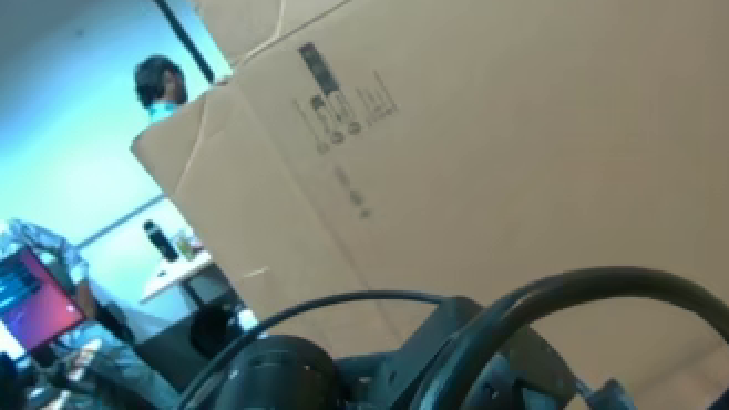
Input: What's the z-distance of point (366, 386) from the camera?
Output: approx. 0.4 m
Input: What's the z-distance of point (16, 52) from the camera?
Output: approx. 3.8 m
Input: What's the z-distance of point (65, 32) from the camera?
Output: approx. 3.8 m
